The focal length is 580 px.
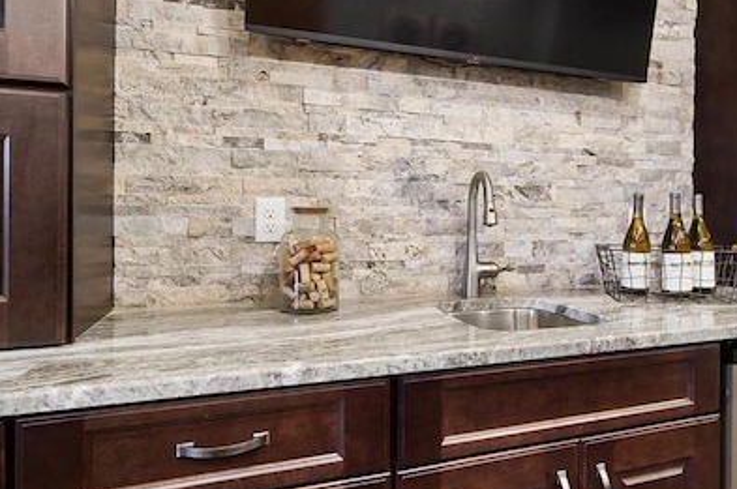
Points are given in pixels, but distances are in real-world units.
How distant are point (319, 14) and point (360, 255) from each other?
702 mm

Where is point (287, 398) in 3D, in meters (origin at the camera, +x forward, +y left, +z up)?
(1.03, 0.13, -0.26)

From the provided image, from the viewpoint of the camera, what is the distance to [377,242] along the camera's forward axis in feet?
5.93

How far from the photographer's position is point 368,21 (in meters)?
1.67

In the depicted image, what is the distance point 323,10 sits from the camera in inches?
63.9

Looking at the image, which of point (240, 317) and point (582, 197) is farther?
point (582, 197)

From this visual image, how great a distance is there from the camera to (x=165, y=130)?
1.63 meters

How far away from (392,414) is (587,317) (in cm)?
71

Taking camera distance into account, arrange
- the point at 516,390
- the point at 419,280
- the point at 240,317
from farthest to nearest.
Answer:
the point at 419,280
the point at 240,317
the point at 516,390

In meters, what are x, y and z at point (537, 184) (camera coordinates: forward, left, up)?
(1.97, -0.59, 0.21)

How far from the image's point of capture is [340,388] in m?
1.05

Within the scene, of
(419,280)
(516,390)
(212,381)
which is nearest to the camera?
(212,381)

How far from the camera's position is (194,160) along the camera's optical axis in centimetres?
165

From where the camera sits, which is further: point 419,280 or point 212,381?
point 419,280

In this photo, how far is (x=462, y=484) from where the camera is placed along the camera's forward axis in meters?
1.12

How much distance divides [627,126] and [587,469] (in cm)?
137

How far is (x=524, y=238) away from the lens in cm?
196

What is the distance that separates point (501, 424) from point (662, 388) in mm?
426

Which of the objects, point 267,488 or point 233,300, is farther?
point 233,300

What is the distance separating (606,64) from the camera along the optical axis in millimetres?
1919

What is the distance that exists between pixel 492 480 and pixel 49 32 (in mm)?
1182

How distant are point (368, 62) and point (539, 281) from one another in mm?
933

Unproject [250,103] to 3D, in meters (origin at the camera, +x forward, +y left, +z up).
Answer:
(1.69, 0.32, 0.40)
